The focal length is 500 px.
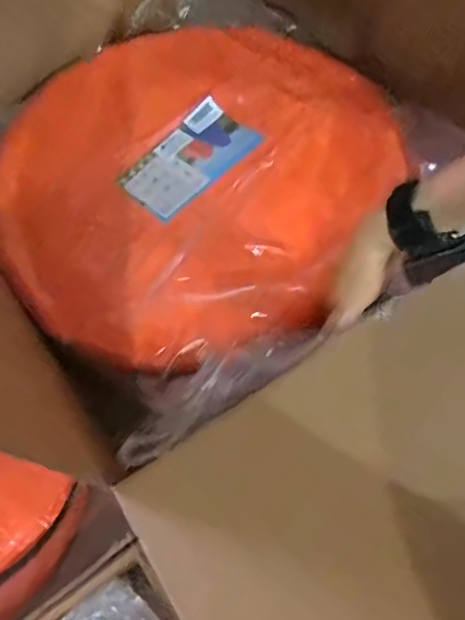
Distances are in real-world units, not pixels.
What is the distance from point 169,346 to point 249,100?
0.37 meters

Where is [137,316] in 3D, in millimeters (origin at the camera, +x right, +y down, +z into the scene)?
(-106, 7, 553)

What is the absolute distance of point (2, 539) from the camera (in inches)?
32.29

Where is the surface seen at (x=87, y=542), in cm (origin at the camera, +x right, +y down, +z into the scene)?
(-25.1, 40.3, 85.4)

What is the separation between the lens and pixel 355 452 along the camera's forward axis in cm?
63.8

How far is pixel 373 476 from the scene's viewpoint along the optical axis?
0.40 metres

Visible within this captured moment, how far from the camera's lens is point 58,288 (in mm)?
603

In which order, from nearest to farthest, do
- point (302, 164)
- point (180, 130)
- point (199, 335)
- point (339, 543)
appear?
point (339, 543) < point (199, 335) < point (302, 164) < point (180, 130)

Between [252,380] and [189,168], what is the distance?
1.020 feet

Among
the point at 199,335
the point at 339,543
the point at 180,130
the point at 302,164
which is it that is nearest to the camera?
the point at 339,543

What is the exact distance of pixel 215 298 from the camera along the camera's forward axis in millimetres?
544

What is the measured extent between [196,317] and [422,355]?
0.28 meters

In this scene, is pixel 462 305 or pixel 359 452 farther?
pixel 359 452

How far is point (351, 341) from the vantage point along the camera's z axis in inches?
24.71

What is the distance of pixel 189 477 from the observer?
1.299ft

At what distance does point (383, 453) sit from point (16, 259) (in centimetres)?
52.6

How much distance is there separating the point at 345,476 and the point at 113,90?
1.984 ft

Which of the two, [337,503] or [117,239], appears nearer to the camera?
[337,503]

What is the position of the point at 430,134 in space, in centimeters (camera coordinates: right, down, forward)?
(28.1, -24.9, 71.0)

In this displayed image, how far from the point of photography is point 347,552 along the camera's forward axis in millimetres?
373

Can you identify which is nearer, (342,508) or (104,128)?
(342,508)

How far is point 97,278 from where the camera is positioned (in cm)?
59.3

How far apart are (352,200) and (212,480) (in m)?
0.38
